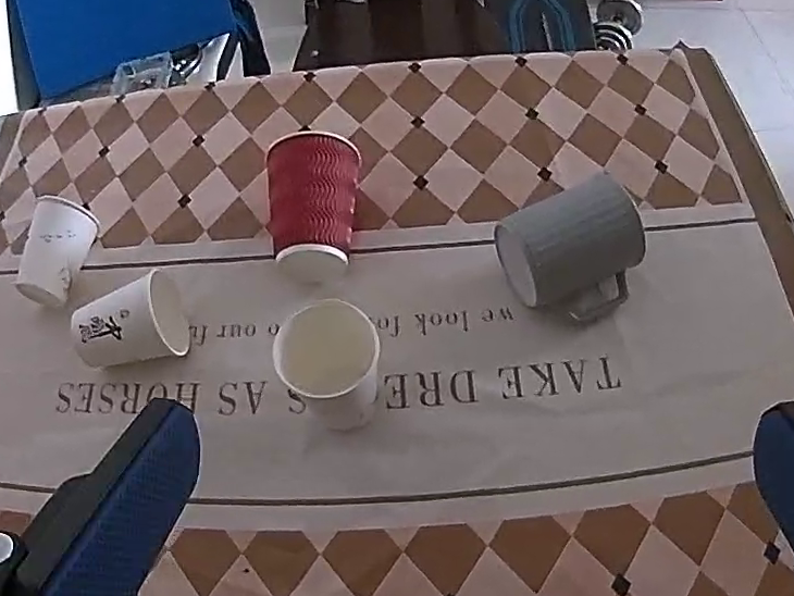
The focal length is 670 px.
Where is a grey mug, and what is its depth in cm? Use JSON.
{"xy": [567, 252], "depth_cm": 52.5}
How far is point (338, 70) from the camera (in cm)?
76.9
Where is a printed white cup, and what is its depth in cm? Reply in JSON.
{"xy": [59, 237], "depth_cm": 55.0}
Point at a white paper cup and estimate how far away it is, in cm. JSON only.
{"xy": [325, 350], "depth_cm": 48.0}
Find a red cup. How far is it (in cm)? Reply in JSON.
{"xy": [313, 169], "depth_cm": 57.3}
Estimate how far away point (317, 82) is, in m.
0.758
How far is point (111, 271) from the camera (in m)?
0.594
